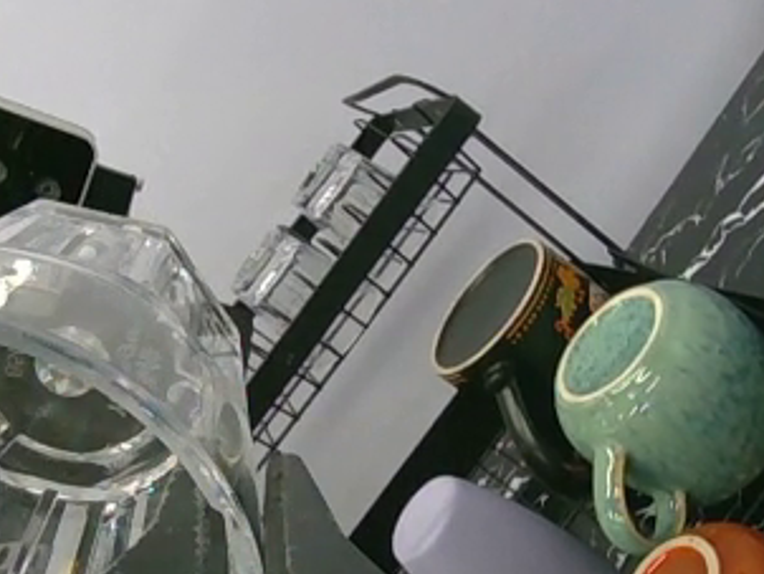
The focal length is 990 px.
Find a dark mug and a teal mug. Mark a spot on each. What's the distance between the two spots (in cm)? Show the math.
Dark mug: pixel (507, 335), depth ≈ 55.6 cm
Teal mug: pixel (674, 398), depth ≈ 46.1 cm
Gap across the image ≈ 6.3 cm
Depth gap = 55.6 - 46.1 = 9.5 cm
Straight-line distance = sqrt(gap across the image^2 + depth gap^2) = sqrt(6.3^2 + 9.5^2) = 11.4 cm
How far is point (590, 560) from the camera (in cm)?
52.1
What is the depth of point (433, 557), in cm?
50.3
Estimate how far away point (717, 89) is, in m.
0.838
